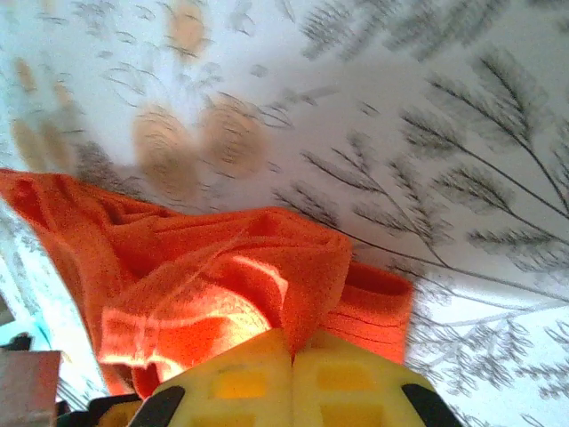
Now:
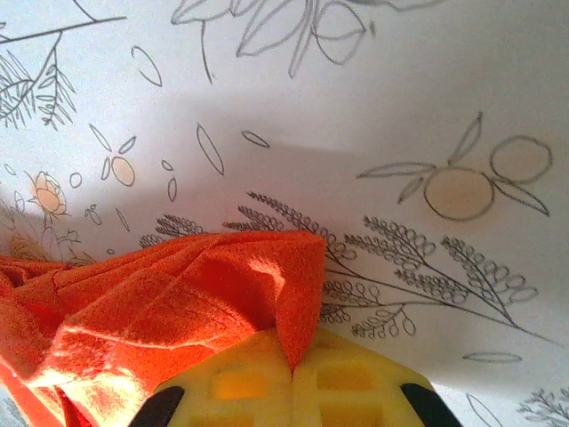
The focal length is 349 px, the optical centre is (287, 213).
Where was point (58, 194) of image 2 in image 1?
[200, 15]
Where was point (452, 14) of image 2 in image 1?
out of view
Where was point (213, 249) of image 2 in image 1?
moved
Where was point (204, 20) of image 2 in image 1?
out of view
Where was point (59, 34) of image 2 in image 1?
out of view
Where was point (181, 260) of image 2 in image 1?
moved
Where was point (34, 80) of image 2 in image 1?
out of view
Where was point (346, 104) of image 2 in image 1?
out of view
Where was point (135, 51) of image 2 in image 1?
out of view
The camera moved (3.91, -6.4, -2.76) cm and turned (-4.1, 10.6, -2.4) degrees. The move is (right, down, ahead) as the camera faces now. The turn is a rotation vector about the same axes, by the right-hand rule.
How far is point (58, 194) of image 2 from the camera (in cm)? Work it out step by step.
Match in image 1: (200, 15)
Lens distortion: small
Without the rotation = (200, 15) rotated by (4.1, -10.6, 2.4) degrees = (131, -40)
Shift in y = -40 − 194 = -234 px
Pixels from centre = -40 − 213 = -253 px
Depth = (focal length × move down − pixels from centre × move ahead) / shift = (349 × (-6.4) − (-253) × (-2.76)) / (-234) = (-2233.6 − 698.28) / (-234) = -2931.88 / (-234) = 12.5 cm
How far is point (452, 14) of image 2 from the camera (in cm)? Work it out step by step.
Match in image 1: out of view, so can't triangulate
Depth ≈ 5.2 cm
